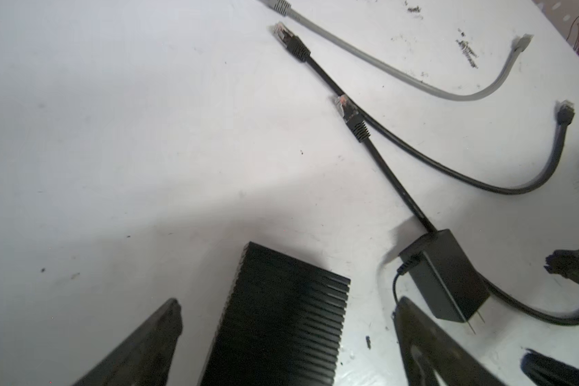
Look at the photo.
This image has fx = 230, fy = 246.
How far should you strafe to line up with the small power adapter at column 444, row 274? (Unit: metres) Use signs: + is right.
Answer: 0.110
So how far away from us is the small power adapter at column 444, row 274 in this picture? (Unit: metres)
Answer: 0.159
